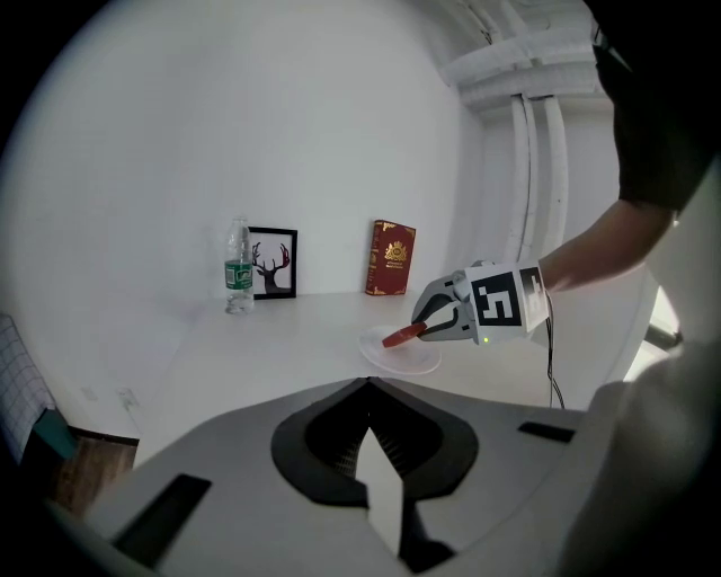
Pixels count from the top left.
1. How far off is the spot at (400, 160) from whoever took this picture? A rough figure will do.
Roughly 0.55 m.
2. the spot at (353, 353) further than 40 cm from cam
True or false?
False.
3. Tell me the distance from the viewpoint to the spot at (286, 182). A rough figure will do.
The camera is 0.40 m from the spot at (286, 182).
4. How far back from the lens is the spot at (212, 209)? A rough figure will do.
Around 0.33 m.
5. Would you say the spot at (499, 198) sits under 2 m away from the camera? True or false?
True.
